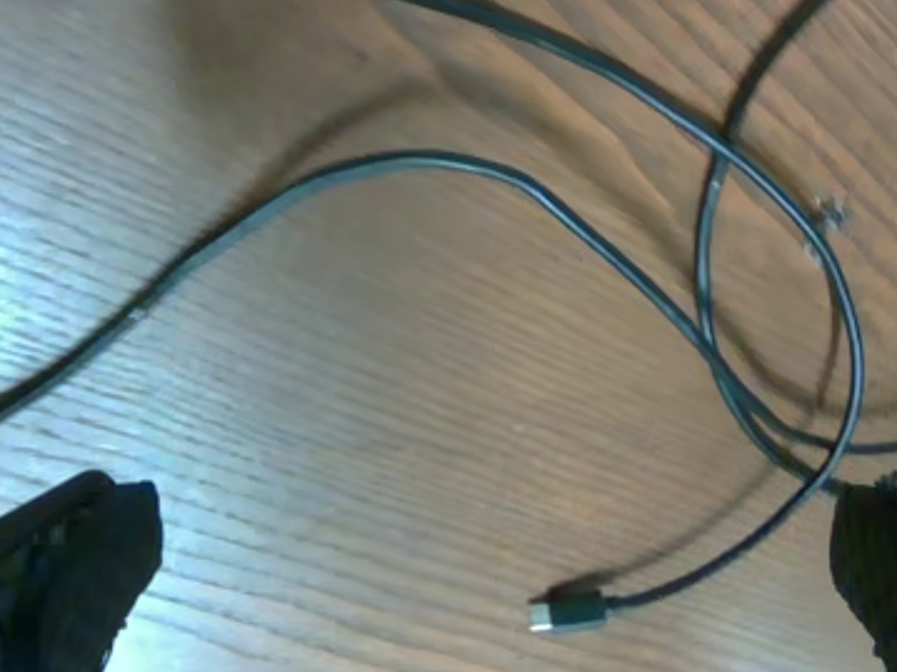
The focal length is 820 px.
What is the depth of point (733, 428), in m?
0.301
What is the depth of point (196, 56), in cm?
19.9
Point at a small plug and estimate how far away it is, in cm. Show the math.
Location: (575, 610)
Opposite edges: (530, 612), (608, 612)
Size in pixels = 608 − 530 = 78 px
True size ≈ 2.9 cm
Depth = focal length × true size ÷ size in pixels = 820 × 2.9 ÷ 78 = 30.5 cm
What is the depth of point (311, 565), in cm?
24.9
